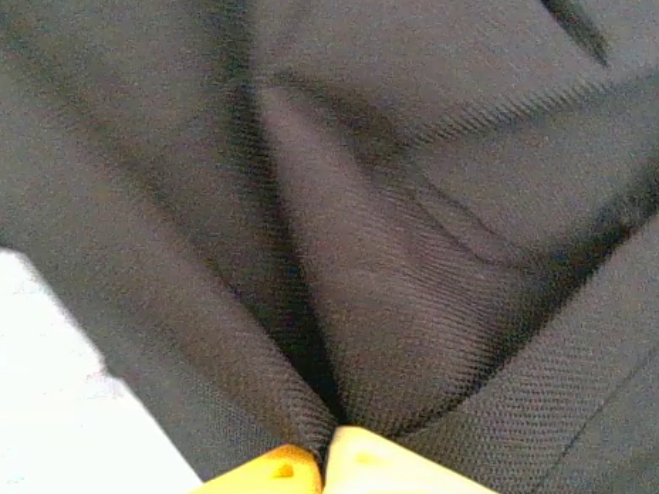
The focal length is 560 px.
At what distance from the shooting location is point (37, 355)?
0.20 m

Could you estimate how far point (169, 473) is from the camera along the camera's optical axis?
0.697ft

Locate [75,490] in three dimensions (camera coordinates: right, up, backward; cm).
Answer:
(-9.5, -9.1, -20.5)

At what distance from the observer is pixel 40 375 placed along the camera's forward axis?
0.663 feet

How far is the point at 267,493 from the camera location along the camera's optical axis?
75 millimetres

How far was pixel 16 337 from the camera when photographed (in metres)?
0.20

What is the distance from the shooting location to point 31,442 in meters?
0.20

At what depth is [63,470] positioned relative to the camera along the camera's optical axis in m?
0.20

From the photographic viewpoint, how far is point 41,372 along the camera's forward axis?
0.664ft

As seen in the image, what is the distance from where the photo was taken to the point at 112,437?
208 millimetres
